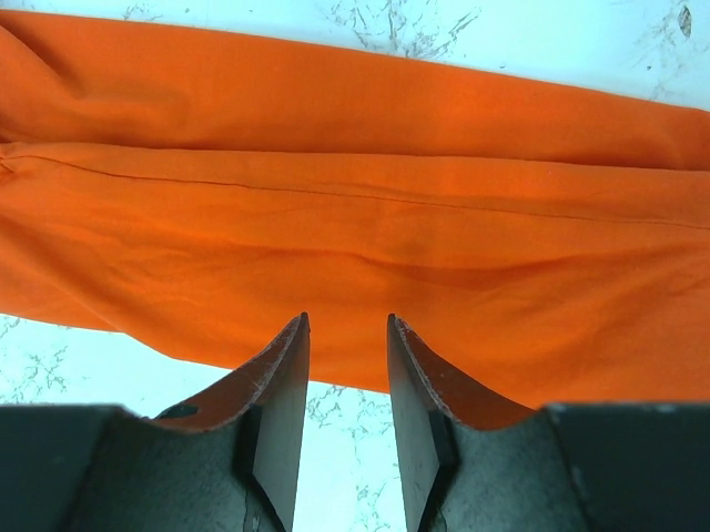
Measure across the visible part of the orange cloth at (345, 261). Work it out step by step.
Actual size ≈ 17.2 cm
Edges: (328, 381), (376, 56)
Size in pixels = √((376 - 328)² + (381 - 56)²) = 329 px
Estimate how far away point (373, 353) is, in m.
0.229
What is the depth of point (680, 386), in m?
0.202
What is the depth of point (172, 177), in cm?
21.0
